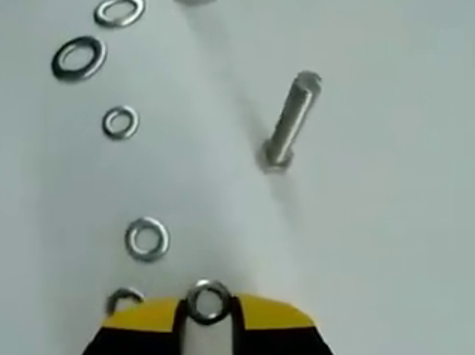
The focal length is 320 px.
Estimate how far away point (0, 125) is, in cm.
16.4
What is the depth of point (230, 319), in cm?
12.0
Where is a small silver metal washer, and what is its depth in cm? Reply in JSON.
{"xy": [141, 253], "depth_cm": 13.2}
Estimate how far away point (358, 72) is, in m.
0.172
